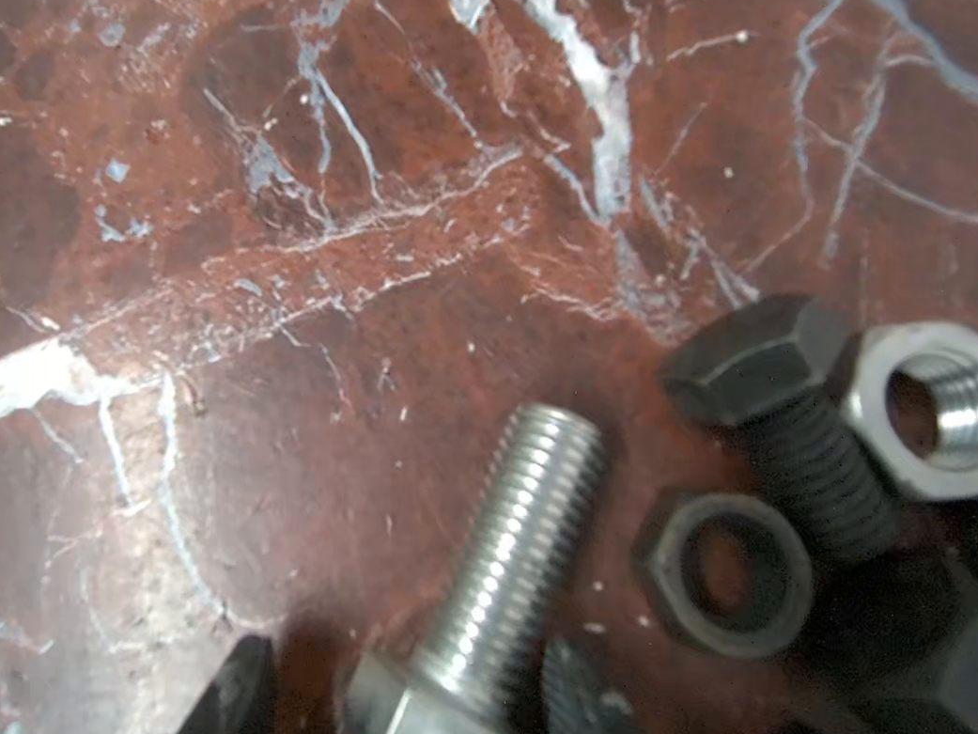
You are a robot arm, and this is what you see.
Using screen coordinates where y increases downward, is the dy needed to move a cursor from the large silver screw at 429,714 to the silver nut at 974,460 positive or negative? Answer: negative
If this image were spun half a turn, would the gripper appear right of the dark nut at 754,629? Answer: yes
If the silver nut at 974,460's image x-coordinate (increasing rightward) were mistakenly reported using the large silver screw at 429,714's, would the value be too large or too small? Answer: too small
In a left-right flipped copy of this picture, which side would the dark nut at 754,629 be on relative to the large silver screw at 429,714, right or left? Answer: left
